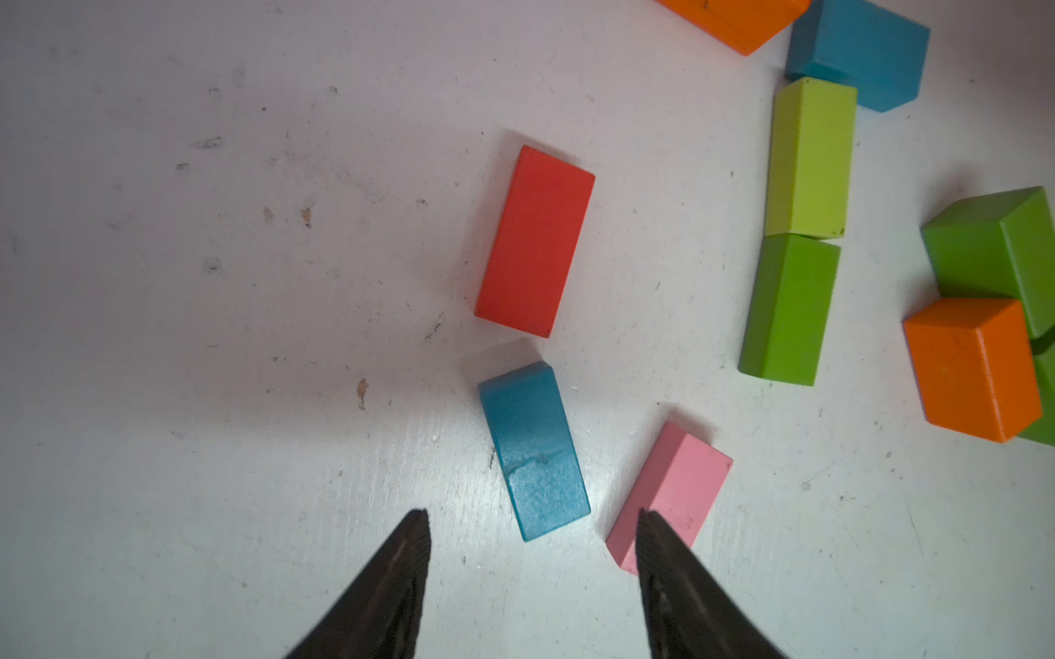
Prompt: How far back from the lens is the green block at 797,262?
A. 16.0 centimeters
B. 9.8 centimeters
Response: A.

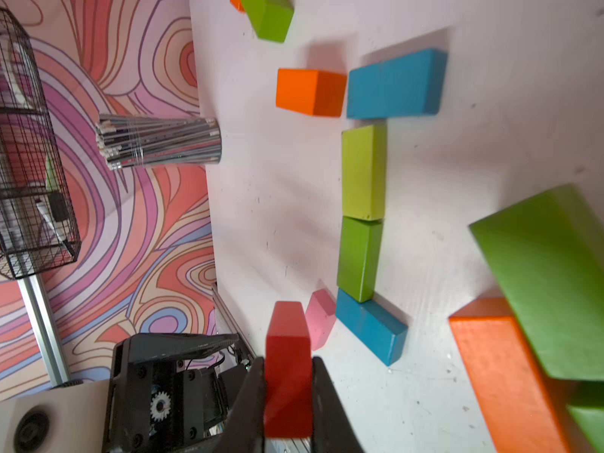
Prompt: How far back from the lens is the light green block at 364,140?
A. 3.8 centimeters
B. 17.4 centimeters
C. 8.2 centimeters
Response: B.

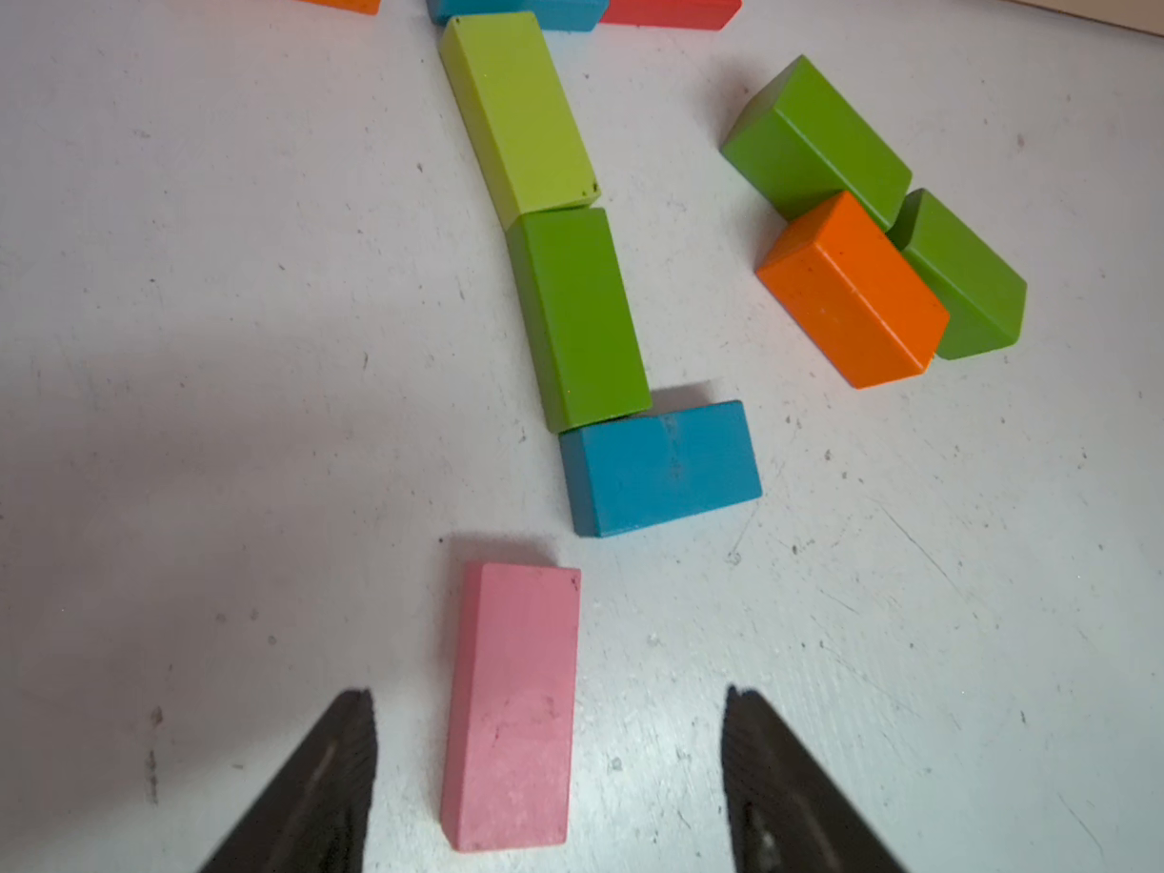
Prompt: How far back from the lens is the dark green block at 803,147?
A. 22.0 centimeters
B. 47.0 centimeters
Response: A.

